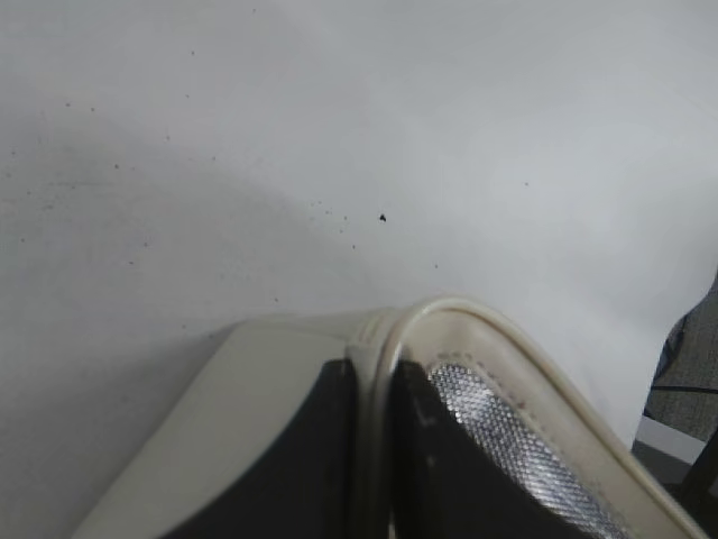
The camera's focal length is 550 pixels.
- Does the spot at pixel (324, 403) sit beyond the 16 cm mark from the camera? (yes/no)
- no
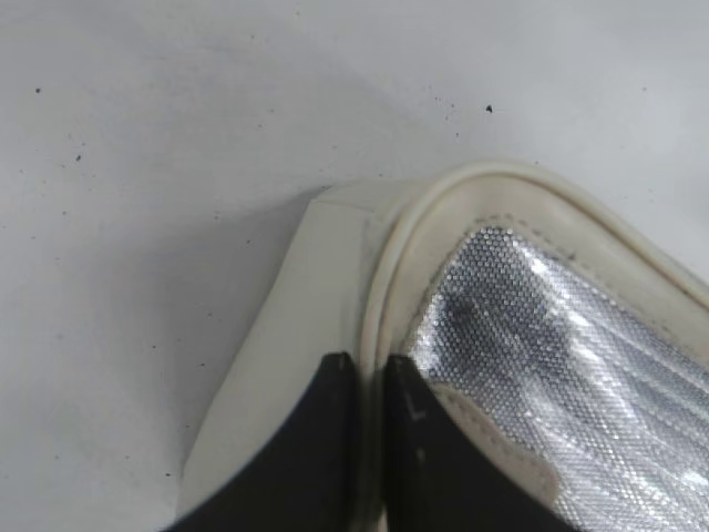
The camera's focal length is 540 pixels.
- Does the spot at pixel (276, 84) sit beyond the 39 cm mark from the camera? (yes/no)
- no
